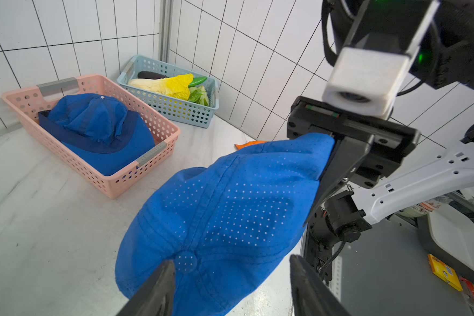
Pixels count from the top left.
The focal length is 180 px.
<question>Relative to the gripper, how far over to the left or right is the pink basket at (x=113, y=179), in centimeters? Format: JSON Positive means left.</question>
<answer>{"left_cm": 20.0}</answer>
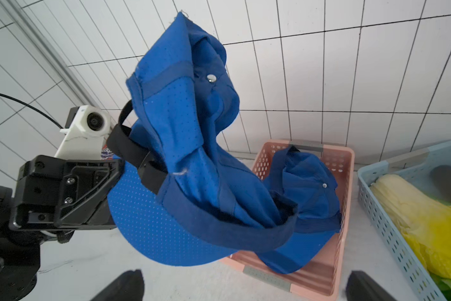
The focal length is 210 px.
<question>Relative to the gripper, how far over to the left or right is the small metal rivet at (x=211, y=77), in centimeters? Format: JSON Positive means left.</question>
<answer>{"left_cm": 2.6}</answer>
